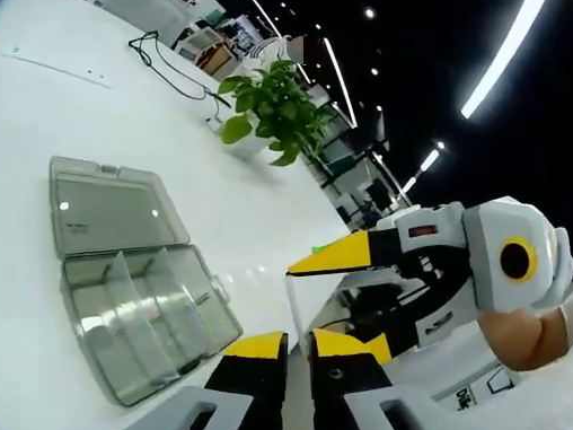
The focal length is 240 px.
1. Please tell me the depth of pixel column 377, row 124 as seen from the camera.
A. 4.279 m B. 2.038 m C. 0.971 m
B.
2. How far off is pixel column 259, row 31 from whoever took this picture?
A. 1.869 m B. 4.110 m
B.
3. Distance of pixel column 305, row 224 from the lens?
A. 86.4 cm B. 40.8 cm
A.
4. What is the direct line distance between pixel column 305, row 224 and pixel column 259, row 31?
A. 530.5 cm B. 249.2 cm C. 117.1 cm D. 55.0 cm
A.
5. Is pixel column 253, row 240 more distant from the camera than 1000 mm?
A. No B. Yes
A.
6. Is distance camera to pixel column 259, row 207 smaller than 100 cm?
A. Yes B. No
A.
